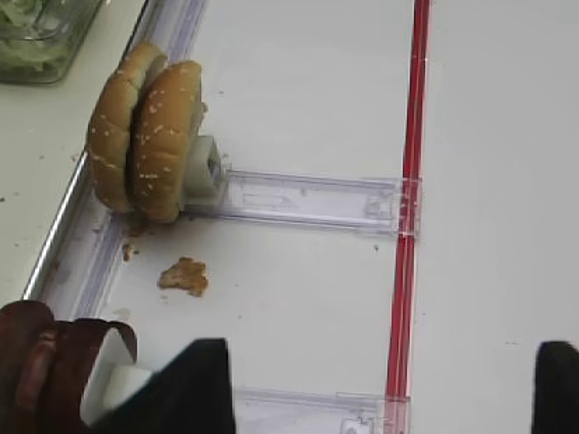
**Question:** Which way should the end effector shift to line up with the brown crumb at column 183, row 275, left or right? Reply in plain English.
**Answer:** The brown crumb at column 183, row 275 is positioned to the gripper's left.

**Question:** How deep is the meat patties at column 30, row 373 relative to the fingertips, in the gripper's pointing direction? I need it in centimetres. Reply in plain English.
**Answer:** Counting only the direction the gripper points, the meat patties at column 30, row 373 is ahead of the jaw tips by 13.0 centimetres.

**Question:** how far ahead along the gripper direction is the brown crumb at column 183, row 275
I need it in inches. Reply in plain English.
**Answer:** Looking down the gripper's axis, the fingertips are behind the brown crumb at column 183, row 275 by 9.0 inches.

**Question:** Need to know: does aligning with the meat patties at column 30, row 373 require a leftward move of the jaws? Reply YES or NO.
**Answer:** YES

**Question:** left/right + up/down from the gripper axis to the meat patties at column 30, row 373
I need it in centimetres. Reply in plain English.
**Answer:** Aligning the claw with the meat patties at column 30, row 373 in the gripper frame takes 14.2 centimetres left and 9.7 centimetres down.

